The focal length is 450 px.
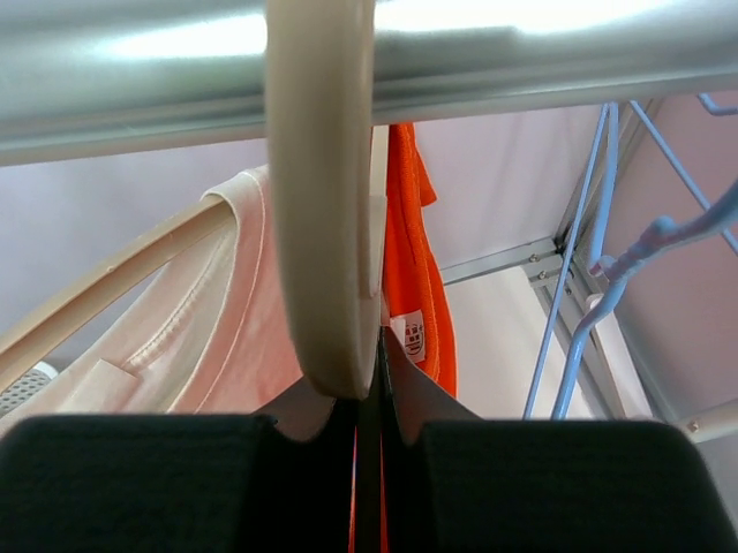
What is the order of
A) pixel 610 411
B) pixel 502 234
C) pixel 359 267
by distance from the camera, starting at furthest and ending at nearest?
1. pixel 502 234
2. pixel 610 411
3. pixel 359 267

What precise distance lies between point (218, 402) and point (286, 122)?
8.60 inches

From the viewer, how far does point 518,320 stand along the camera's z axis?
58.7 centimetres

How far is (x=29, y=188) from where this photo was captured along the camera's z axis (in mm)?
353

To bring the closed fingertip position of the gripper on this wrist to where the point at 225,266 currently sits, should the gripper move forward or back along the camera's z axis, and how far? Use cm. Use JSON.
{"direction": "forward", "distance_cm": 7.7}

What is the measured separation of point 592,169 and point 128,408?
518 mm

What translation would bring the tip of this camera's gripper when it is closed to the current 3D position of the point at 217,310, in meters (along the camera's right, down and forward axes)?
(-0.078, -0.001, 0.078)

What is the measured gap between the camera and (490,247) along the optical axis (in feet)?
2.061

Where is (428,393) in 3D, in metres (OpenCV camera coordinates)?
(0.011, 0.023, 0.090)

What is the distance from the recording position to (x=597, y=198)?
1.819 ft

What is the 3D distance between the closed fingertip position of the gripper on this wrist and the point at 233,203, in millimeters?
108

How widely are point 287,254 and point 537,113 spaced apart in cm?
44.2

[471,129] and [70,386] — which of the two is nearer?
[70,386]

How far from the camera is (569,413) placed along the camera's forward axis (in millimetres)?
526

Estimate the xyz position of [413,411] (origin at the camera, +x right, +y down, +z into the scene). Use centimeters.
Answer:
(0.7, 2.3, 8.0)

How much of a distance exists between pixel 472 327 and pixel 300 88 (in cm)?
56.2

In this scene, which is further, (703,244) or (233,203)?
(703,244)

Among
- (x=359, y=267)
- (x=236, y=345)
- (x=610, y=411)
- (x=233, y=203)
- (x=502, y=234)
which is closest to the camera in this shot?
(x=359, y=267)

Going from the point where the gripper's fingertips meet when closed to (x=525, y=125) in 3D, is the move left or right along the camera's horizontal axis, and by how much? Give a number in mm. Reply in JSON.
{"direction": "right", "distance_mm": 150}

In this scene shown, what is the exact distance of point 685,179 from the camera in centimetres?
42.4

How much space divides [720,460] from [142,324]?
0.553 metres

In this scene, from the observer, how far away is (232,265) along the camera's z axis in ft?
0.750

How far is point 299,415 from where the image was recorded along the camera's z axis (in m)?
0.078

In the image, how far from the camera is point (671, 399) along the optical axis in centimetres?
52.1

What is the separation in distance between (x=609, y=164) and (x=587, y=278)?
18.0 centimetres

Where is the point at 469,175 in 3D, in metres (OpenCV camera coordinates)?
(0.104, -0.113, 0.489)

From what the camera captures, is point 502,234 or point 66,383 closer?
point 66,383
